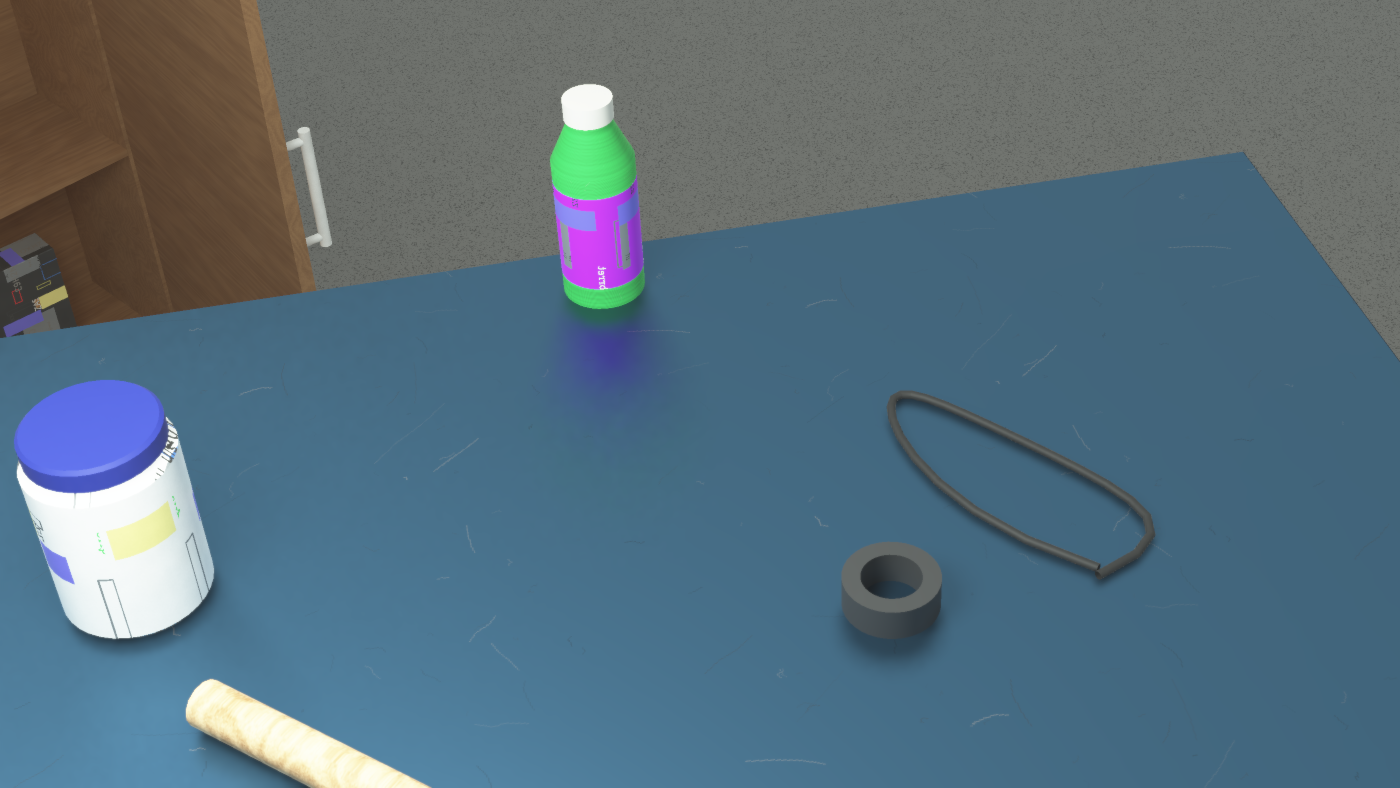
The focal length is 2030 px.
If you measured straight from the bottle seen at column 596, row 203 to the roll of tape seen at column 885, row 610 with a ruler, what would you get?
Going straight from the bottle seen at column 596, row 203 to the roll of tape seen at column 885, row 610 covers 32.8 centimetres.

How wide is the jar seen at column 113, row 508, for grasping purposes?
The jar seen at column 113, row 508 measures 7.8 centimetres across.

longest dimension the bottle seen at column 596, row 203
Taking its longest dimension, the bottle seen at column 596, row 203 measures about 14.1 centimetres.

